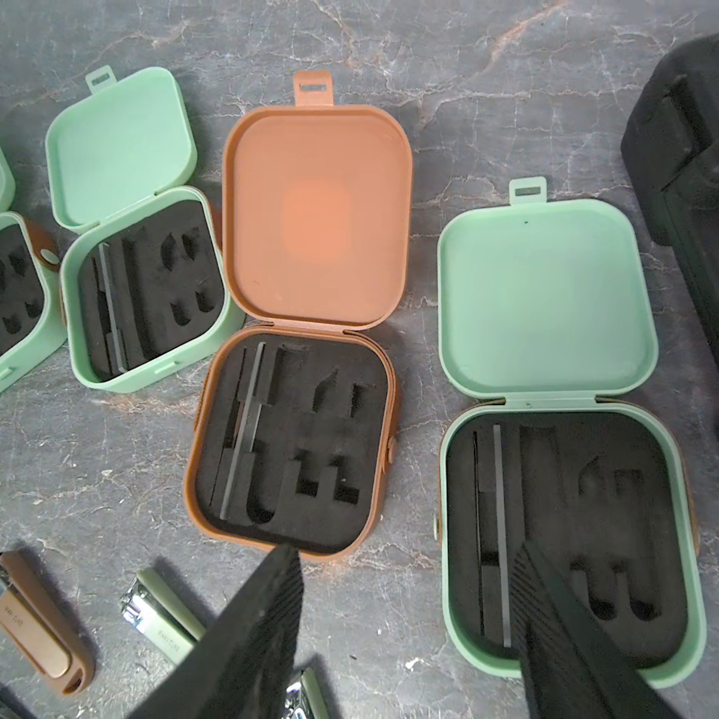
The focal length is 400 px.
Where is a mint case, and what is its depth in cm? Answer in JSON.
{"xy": [557, 453], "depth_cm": 19.4}
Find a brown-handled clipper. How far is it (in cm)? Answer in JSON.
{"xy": [10, 588], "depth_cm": 22.1}
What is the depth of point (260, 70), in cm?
31.0
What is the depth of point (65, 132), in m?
0.308
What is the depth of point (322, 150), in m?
0.219
